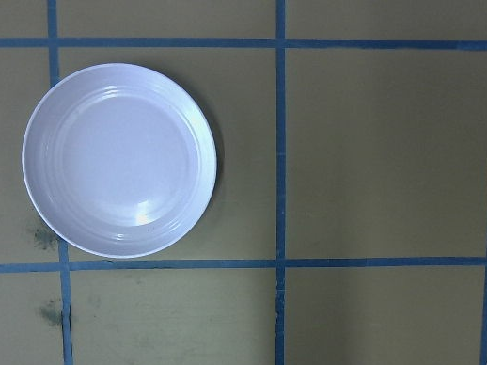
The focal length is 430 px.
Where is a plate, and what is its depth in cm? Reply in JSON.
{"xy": [118, 152], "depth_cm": 46.9}
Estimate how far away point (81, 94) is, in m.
0.451
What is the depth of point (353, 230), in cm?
48.8
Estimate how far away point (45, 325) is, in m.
0.489
